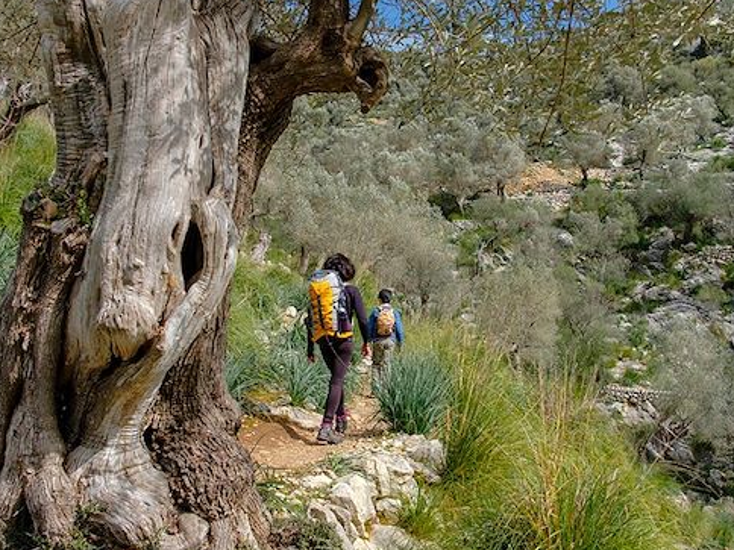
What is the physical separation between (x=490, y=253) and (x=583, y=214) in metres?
9.42

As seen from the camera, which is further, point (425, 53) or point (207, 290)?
point (425, 53)

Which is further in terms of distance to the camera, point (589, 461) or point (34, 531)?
point (589, 461)

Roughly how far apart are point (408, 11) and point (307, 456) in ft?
12.0

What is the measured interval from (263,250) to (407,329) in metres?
4.66

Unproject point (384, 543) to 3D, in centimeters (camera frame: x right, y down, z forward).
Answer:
(11, 181, 448)

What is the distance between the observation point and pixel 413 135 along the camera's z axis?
34.5 meters

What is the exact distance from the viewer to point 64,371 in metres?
2.79

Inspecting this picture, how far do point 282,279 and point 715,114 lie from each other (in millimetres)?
51572

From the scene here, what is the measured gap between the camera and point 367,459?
5.44 meters

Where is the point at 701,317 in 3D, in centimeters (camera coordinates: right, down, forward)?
(1547, 199, 3183)

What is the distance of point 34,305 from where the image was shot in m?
2.78

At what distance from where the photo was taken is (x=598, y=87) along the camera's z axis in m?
4.08

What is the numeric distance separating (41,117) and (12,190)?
4065 millimetres

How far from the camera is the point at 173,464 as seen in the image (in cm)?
299

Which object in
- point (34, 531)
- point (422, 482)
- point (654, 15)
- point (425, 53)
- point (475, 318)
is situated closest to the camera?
point (34, 531)

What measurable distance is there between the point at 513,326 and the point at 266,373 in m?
4.87

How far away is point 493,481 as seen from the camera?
17.9ft

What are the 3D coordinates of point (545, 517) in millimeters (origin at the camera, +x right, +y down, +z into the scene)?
(1050, 1440, 3992)

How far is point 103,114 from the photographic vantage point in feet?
9.53

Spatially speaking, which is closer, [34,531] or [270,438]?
[34,531]

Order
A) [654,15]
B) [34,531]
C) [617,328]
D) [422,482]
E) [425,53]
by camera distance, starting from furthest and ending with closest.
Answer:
[617,328] → [422,482] → [425,53] → [654,15] → [34,531]

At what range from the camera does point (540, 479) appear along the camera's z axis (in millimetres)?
4306
